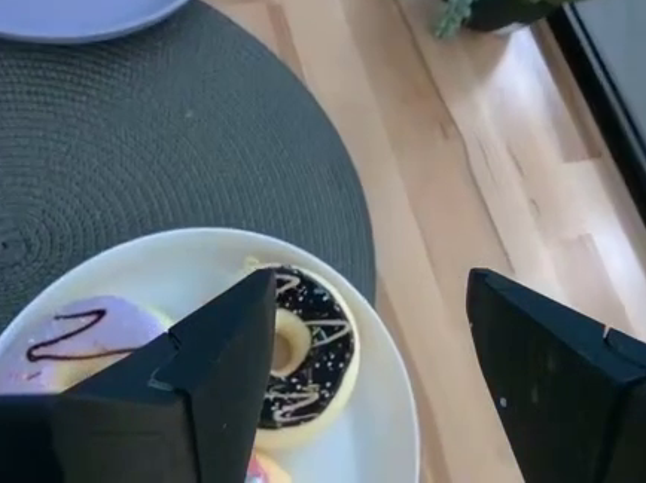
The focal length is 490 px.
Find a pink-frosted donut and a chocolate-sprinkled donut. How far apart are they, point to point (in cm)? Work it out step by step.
Pink-frosted donut: at (87, 338), depth ≈ 19.5 cm
Chocolate-sprinkled donut: at (301, 348), depth ≈ 22.0 cm
Gap across the image ≈ 8.6 cm
Depth gap = 22.0 − 19.5 = 2.5 cm
Straight-line distance = √(gap across the image² + depth gap²) = √(8.6² + 2.5²) = 9.0 cm
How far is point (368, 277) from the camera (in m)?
0.278
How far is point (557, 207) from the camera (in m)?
0.339
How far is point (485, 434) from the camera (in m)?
0.271
